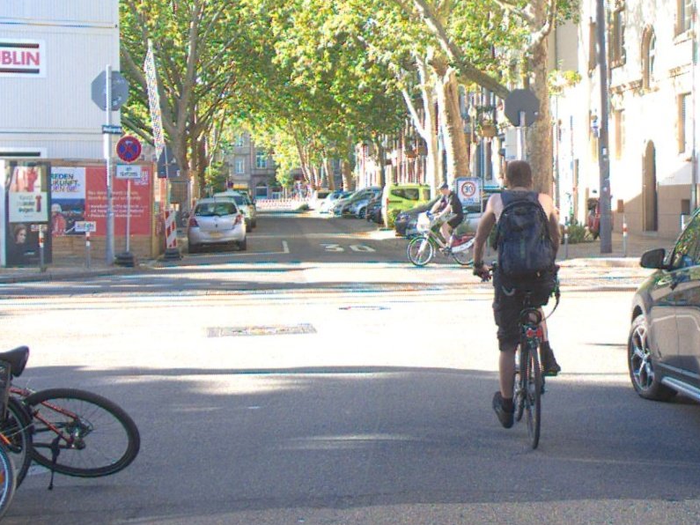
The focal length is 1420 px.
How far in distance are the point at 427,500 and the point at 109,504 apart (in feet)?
5.78

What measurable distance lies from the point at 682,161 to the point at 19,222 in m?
18.0

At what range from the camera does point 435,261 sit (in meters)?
32.8

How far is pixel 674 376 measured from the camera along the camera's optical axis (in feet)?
34.7

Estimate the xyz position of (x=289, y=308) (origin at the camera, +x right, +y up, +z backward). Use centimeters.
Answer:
(-86, -63, -2057)

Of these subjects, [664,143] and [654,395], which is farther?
[664,143]

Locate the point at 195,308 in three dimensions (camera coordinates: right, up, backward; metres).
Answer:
(-2.26, -0.64, -21.22)

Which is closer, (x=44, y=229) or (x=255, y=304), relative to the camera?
(x=255, y=304)

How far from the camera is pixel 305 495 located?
777cm

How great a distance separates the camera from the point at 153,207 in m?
38.3

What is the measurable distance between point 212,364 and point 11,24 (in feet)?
88.0

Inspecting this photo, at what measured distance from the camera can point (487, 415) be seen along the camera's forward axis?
408 inches

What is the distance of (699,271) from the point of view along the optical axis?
9.60m

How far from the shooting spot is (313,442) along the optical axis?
937cm

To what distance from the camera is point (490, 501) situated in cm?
746

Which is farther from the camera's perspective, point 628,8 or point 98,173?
point 628,8

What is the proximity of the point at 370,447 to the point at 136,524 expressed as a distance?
6.93ft

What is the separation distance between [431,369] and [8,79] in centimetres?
2840

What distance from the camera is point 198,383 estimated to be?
42.5 ft

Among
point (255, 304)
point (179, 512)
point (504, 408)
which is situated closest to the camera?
point (179, 512)

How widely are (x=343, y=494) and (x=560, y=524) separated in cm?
131

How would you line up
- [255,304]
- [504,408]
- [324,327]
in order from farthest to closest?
[255,304]
[324,327]
[504,408]

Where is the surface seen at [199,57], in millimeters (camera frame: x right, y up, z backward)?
(-8044, 10470, -76691)
